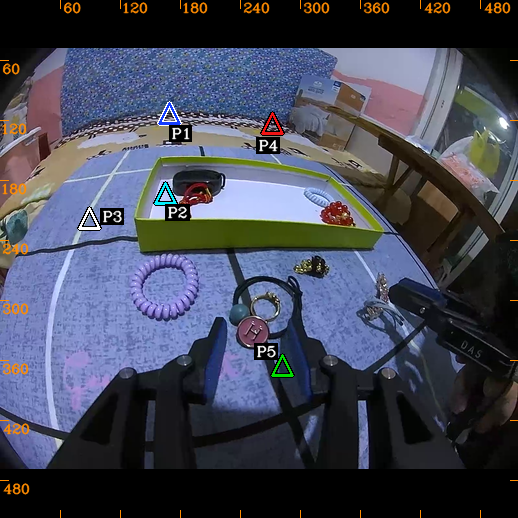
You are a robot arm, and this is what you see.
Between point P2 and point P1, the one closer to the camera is point P2.
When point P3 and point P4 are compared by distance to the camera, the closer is point P3.
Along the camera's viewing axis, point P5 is 11.7 centimeters out.
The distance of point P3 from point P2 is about 9.9 centimeters.
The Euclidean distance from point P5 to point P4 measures 160.7 centimeters.
